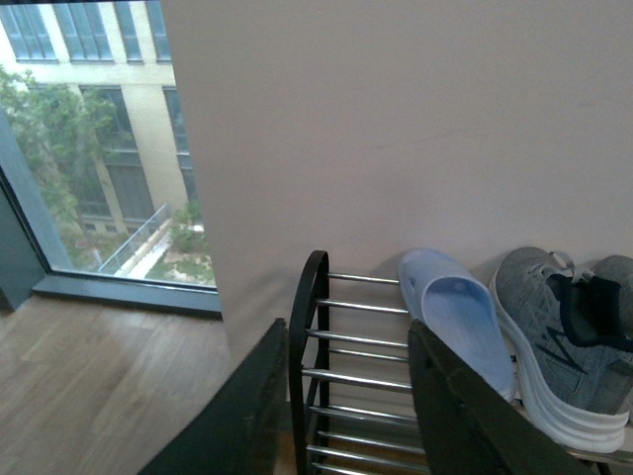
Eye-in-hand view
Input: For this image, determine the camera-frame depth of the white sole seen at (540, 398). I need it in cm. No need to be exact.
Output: That's 36 cm.
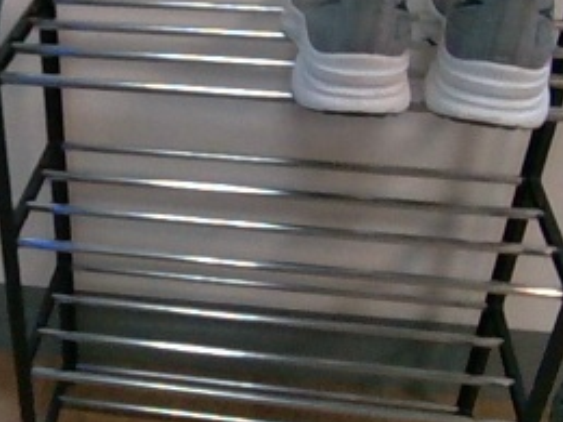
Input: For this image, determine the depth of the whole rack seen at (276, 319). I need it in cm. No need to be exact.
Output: That's 95 cm.
